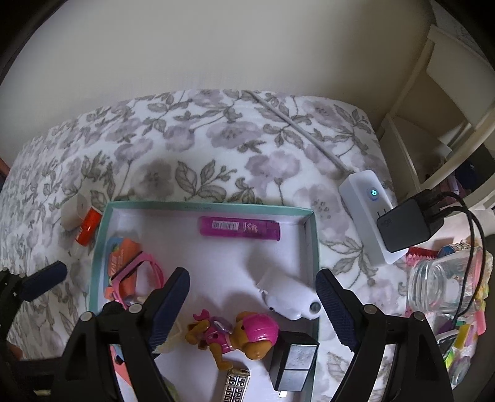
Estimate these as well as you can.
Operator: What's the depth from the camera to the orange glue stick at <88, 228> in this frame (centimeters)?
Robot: 17.7 cm
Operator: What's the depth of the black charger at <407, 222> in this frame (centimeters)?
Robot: 12.9 cm
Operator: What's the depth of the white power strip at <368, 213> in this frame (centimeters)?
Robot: 18.2 cm
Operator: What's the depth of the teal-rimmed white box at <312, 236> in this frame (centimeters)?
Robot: 17.7 cm
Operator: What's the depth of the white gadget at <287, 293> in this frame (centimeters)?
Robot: 13.2 cm
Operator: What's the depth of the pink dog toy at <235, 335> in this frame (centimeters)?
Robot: 13.3 cm
